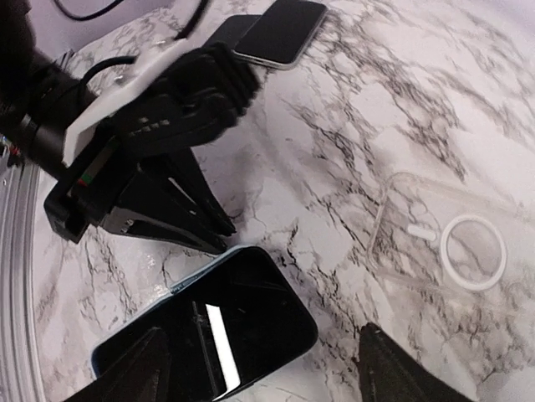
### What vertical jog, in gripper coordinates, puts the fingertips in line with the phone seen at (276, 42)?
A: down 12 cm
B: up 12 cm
B

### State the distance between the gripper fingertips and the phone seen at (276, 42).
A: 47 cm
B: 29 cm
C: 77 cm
B

